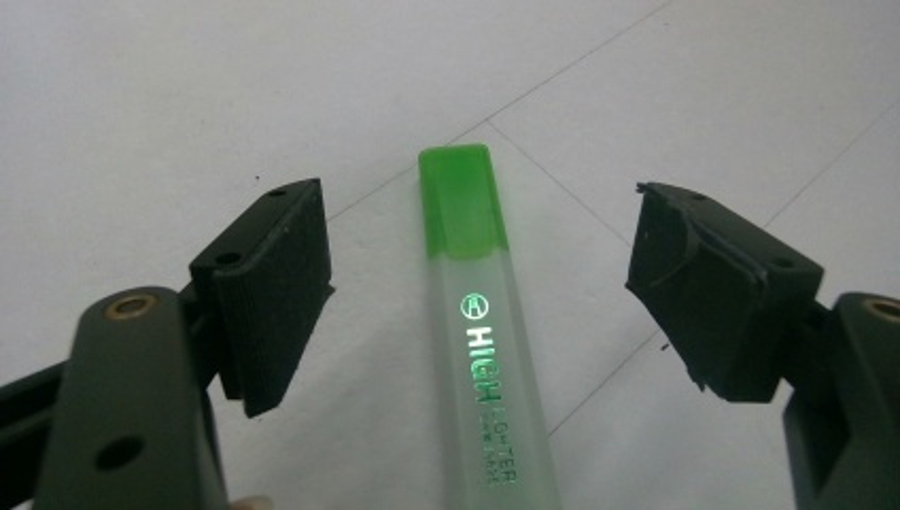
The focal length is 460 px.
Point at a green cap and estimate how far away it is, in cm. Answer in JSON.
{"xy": [461, 205], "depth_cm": 14.2}
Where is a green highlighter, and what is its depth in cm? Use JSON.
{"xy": [502, 462], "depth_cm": 10.8}
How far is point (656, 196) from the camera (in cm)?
9.7
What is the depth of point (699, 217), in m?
0.09
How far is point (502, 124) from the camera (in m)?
0.17
